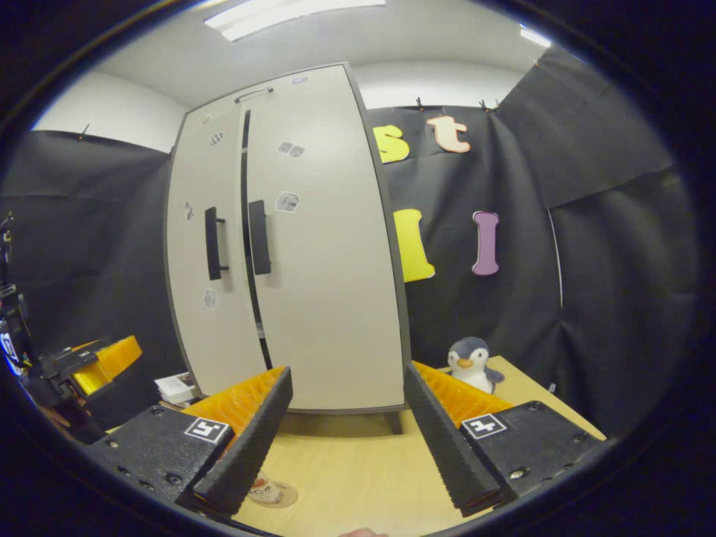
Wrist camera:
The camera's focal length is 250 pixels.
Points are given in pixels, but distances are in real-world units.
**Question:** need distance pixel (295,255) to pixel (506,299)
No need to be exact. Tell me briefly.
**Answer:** Best guess: 0.93m.

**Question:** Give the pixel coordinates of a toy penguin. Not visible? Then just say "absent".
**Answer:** (472,363)

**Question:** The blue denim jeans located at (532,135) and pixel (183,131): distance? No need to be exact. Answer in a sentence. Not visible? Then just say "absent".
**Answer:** absent

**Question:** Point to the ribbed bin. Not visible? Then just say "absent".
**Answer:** absent

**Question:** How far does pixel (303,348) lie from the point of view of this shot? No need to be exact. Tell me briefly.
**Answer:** About 0.40m from the camera.

